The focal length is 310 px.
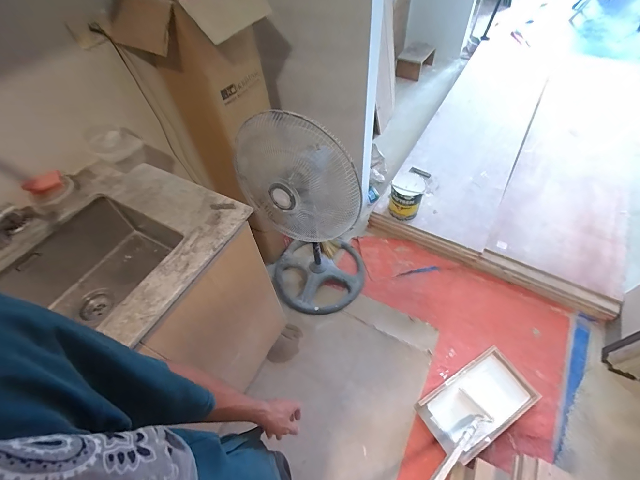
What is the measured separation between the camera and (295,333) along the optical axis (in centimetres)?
151.7

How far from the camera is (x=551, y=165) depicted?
2.061 meters

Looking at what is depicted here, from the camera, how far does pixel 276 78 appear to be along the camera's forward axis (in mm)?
1614

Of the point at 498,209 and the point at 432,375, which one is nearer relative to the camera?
the point at 432,375

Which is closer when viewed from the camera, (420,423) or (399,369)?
(420,423)

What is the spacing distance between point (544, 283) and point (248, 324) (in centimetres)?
144.2

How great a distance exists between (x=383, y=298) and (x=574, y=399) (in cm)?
90.7

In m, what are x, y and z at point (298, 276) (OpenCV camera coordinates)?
(-0.120, 0.204, 1.723)

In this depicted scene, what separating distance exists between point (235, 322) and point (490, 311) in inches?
51.00

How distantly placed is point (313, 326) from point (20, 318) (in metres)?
1.434

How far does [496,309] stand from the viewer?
1.593 metres

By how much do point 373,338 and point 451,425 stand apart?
0.457 m

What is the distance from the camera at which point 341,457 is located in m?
1.265

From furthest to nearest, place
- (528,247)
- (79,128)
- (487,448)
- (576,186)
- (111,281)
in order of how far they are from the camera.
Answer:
(576,186) > (528,247) > (487,448) > (111,281) > (79,128)

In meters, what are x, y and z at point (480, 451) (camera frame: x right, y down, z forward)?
(0.620, 0.819, 1.201)

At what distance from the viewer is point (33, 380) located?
0.172m

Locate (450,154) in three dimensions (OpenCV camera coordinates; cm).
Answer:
(88.1, -57.6, 209.6)

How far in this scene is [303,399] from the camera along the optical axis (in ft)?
4.565

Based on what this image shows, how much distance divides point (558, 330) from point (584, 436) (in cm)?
43.5

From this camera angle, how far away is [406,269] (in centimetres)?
177.3

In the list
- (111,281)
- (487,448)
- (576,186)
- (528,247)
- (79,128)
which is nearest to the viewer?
(79,128)

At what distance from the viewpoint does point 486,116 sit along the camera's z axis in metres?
2.396

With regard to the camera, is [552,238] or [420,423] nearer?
[420,423]
